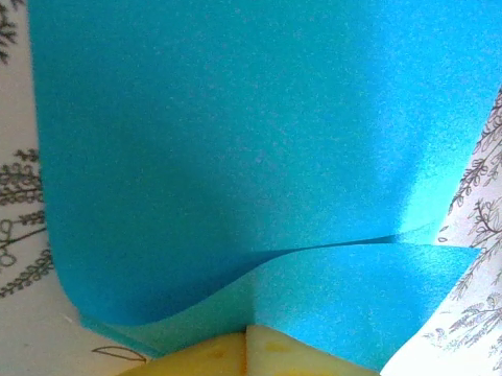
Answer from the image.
To center the teal paper sheet at pixel x=249, y=108 on the tool axis, the gripper moves 0.1 centimeters right and 5.6 centimeters up.
